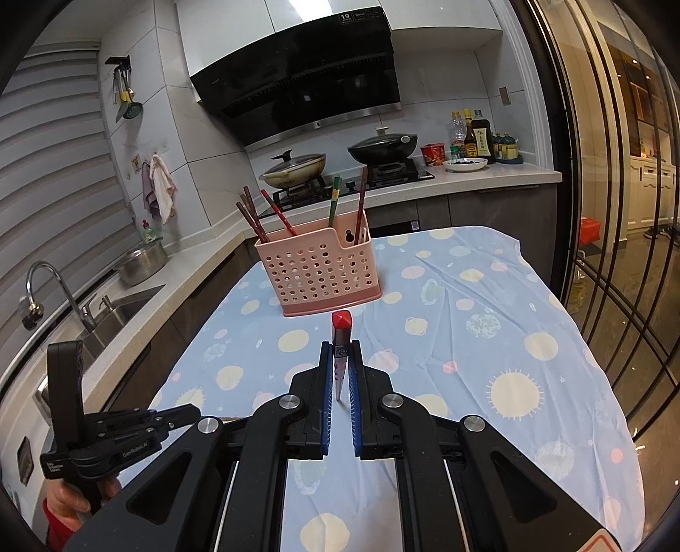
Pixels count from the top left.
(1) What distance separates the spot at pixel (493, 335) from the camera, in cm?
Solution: ~30.9 cm.
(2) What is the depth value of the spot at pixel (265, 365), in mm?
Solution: ~376 mm.
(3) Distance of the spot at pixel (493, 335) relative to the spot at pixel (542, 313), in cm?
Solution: ~9.7 cm.
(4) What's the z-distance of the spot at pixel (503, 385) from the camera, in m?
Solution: ~0.242 m.
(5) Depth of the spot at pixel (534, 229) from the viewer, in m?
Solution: ~0.852 m.
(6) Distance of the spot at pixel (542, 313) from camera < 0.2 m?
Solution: No.
